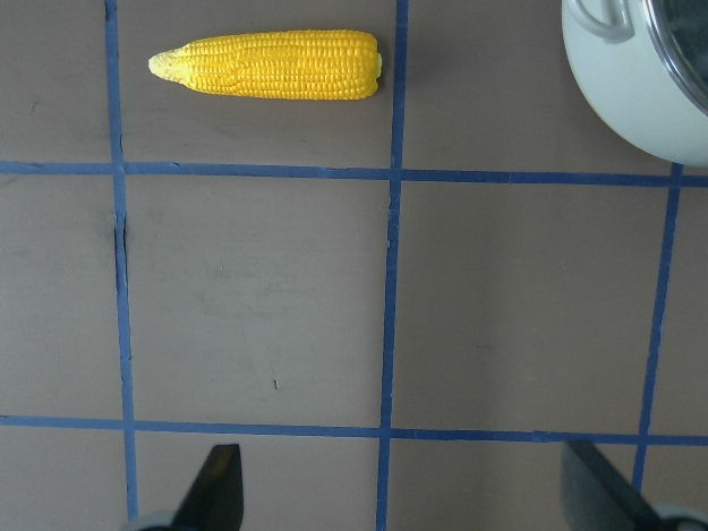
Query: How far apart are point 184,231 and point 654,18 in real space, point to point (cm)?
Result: 37.9 cm
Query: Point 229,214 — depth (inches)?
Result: 18.0 in
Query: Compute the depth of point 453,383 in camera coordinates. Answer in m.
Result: 0.479 m
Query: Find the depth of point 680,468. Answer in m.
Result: 0.488 m
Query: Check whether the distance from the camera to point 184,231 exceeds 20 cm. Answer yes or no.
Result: yes
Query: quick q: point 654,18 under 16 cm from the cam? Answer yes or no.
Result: no
